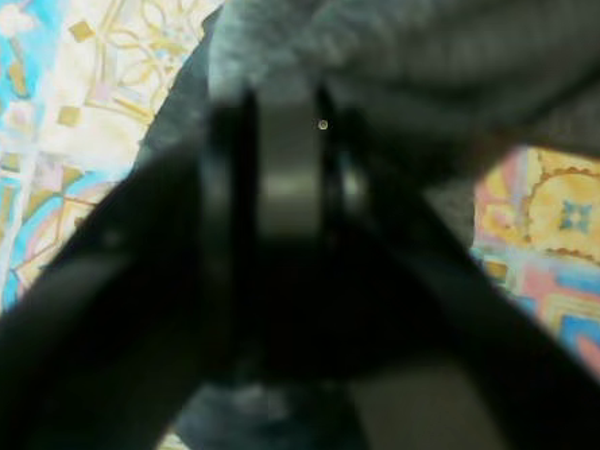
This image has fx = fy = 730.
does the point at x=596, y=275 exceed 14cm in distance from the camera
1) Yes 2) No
1
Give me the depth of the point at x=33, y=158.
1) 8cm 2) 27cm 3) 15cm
2
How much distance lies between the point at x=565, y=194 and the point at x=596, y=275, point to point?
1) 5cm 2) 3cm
2
